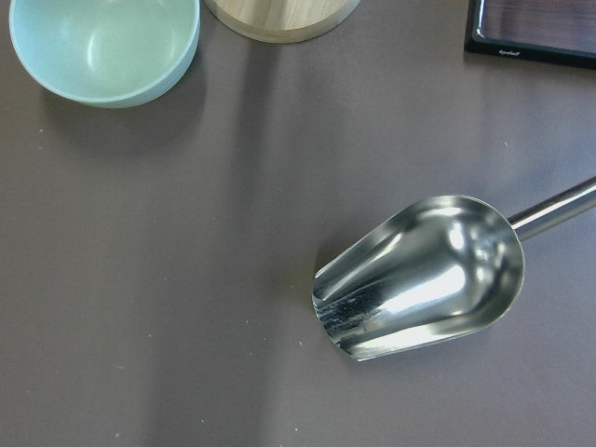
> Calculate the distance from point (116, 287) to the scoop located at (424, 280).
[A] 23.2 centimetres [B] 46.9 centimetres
[A]
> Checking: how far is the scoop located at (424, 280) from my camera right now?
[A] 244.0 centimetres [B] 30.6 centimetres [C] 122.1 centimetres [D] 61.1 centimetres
[B]
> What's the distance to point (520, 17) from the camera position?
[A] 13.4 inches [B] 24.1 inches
[A]
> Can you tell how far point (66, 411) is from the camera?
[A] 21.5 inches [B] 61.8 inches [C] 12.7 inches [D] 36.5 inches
[C]
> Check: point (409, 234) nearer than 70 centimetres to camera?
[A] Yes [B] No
[A]
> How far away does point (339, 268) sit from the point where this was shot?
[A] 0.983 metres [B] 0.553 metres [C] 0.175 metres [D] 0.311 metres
[D]
